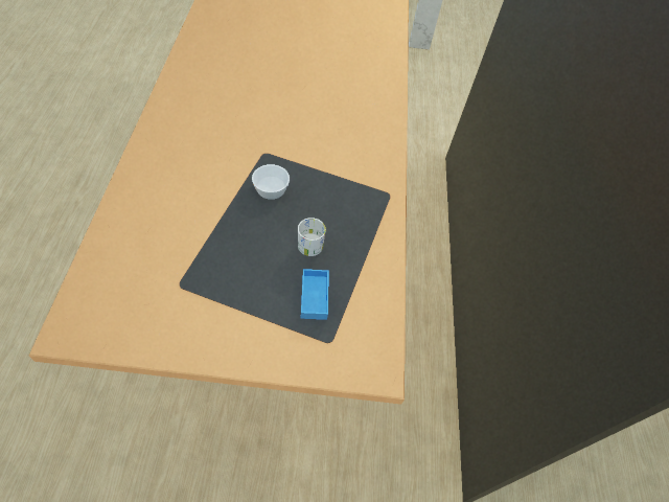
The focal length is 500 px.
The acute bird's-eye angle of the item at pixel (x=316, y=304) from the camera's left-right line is 89°.
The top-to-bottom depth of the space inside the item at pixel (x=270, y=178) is 0.026m.
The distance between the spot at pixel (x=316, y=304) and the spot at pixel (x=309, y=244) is 0.110m.
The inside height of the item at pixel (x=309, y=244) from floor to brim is 0.045m.
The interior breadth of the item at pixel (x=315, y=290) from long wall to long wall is 0.041m.
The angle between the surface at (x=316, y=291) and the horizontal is 0°.
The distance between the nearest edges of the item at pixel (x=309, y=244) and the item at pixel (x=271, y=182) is 0.099m.
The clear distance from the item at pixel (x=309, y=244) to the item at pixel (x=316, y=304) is 0.042m.
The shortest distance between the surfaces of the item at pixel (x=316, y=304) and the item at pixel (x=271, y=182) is 0.178m.
